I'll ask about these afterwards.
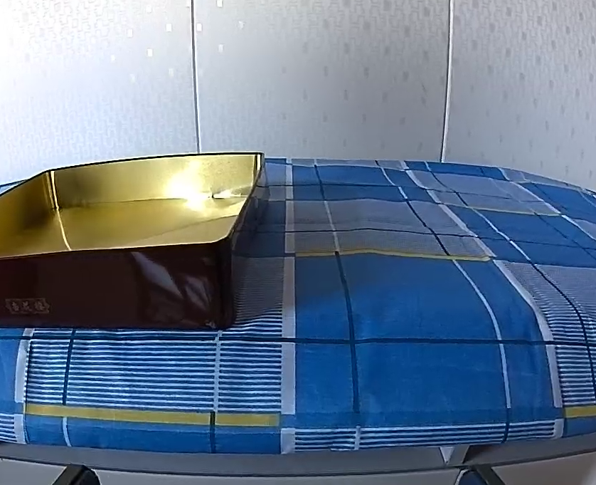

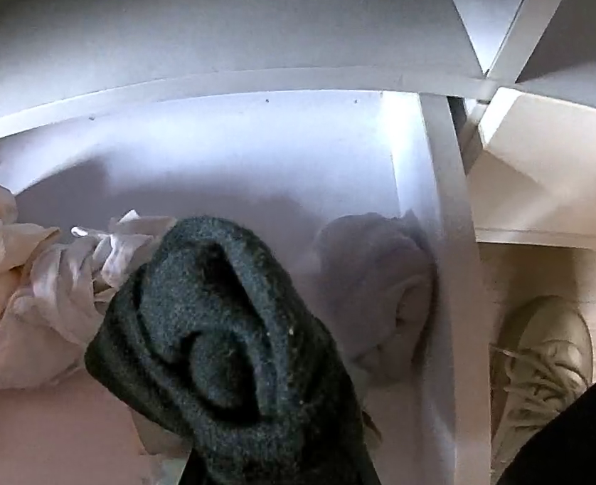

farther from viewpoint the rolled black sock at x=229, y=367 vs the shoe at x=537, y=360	the shoe
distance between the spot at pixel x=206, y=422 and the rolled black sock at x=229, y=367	0.5 inches
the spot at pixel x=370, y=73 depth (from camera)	8.6 inches
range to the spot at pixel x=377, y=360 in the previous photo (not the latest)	9.9 inches
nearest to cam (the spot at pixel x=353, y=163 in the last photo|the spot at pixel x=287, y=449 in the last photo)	the spot at pixel x=287, y=449 in the last photo
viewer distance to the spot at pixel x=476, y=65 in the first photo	27.5 inches
